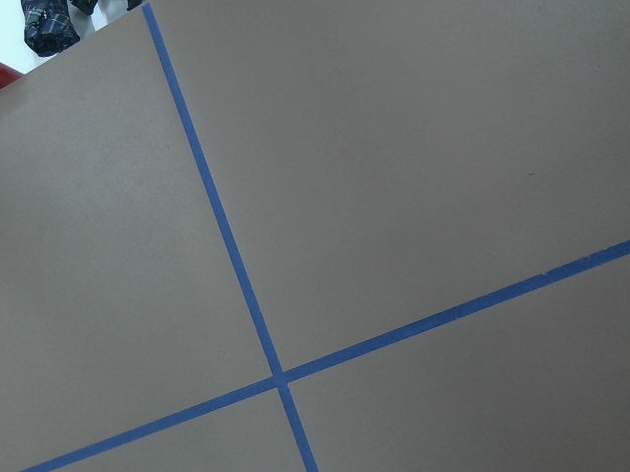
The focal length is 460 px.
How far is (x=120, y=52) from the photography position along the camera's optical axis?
0.480 metres

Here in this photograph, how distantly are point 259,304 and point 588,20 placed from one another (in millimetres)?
360

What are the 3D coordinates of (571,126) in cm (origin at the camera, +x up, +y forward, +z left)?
(8.7, 36.6, -20.3)

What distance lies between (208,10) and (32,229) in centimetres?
29.0

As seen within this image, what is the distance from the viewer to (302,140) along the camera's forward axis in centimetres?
42.1

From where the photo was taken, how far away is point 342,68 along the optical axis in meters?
0.417

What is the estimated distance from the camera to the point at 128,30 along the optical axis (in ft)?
1.574

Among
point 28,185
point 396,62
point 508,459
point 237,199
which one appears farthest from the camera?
point 28,185

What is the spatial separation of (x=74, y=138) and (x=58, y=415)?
28.2 centimetres

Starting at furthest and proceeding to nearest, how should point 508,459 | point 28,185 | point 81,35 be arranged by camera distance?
1. point 81,35
2. point 28,185
3. point 508,459

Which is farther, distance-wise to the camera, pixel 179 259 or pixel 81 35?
pixel 81 35

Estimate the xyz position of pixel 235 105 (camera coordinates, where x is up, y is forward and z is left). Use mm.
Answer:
(124, 441, 76)

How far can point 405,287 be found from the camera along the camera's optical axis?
15.24 inches

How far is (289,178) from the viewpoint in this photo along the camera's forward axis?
1.382 ft

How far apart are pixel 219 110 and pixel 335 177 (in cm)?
13.4

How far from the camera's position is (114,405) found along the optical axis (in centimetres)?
44.6

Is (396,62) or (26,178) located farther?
(26,178)

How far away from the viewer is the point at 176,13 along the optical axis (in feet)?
1.531

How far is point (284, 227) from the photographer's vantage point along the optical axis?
0.418m

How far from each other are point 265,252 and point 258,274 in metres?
0.021

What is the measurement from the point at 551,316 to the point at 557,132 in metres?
0.146

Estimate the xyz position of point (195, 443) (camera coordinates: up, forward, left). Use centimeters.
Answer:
(-18.9, 42.3, 10.9)

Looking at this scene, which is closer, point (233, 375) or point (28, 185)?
point (233, 375)
